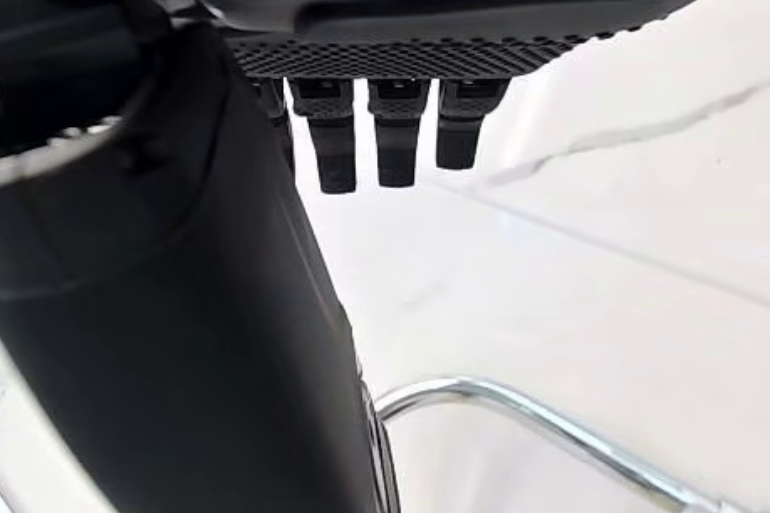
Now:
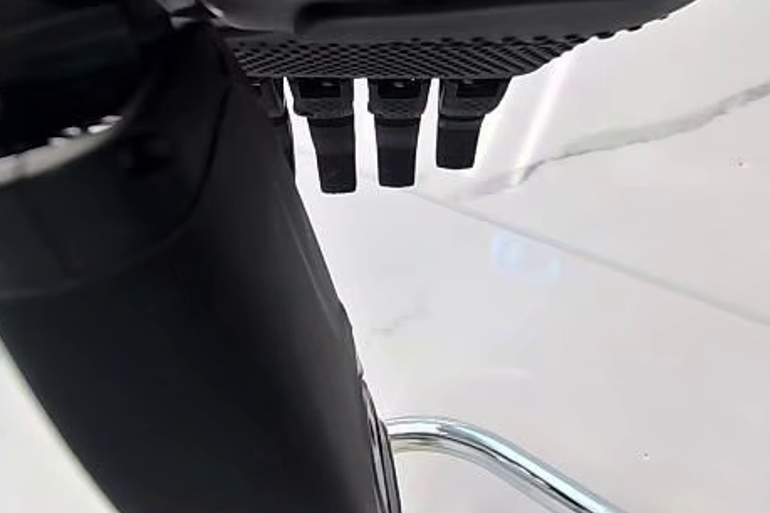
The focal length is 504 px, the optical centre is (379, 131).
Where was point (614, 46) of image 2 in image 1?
[612, 48]
